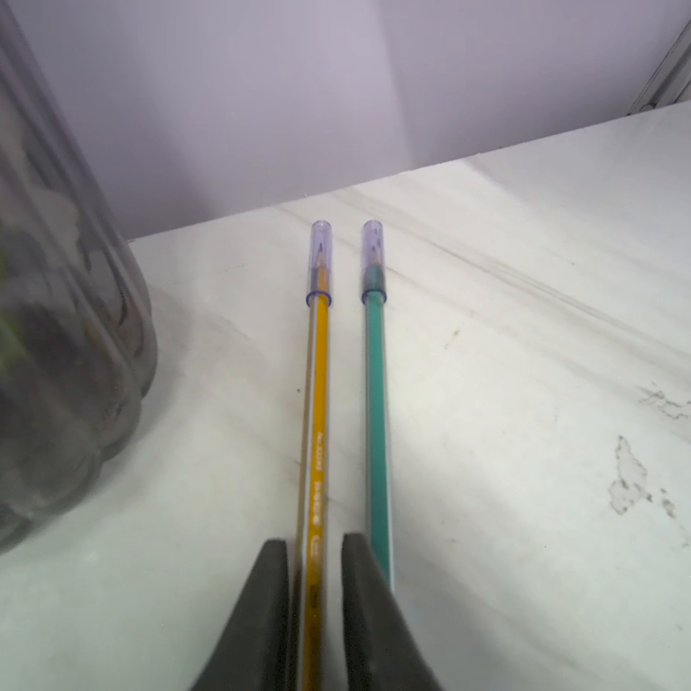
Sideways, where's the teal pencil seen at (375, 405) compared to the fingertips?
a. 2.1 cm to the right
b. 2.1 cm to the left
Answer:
a.
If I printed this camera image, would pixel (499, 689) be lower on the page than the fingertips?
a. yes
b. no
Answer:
a.
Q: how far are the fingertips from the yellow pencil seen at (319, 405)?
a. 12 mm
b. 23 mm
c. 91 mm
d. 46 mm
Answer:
d.
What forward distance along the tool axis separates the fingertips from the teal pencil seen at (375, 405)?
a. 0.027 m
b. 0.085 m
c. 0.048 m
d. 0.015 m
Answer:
c.
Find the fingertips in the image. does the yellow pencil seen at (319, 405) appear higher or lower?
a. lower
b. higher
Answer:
b.
